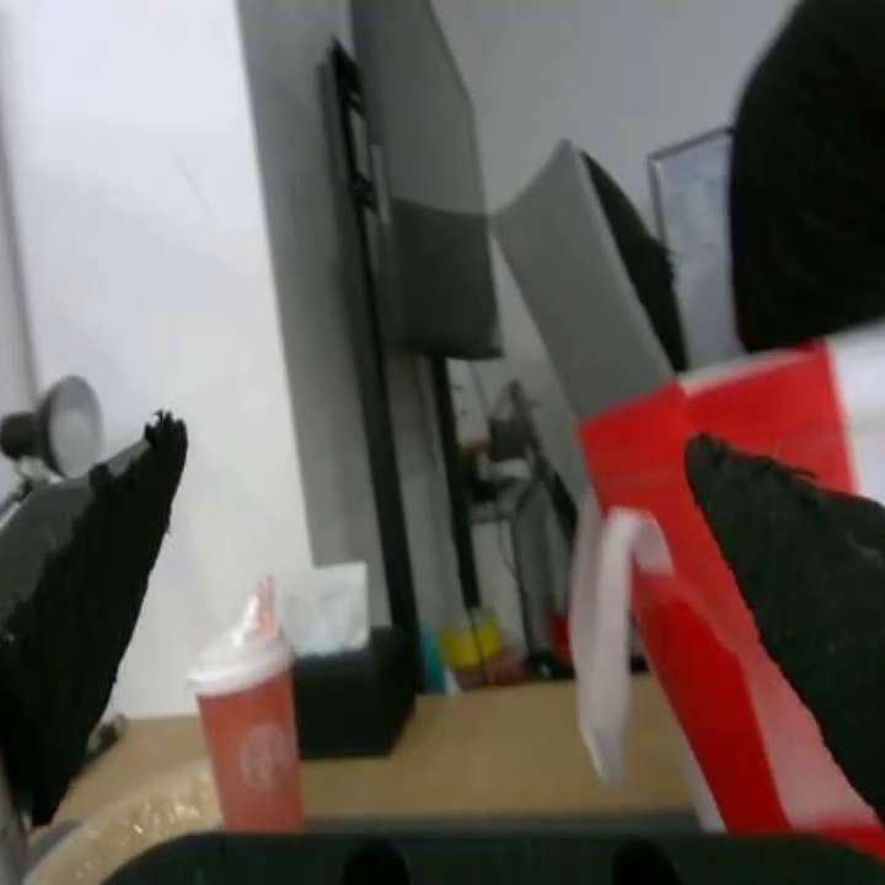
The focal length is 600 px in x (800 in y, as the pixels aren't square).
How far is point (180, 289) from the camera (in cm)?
99.9
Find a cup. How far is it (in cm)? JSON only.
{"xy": [242, 680], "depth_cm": 46.2}
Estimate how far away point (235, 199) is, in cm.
95.5
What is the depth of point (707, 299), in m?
2.382
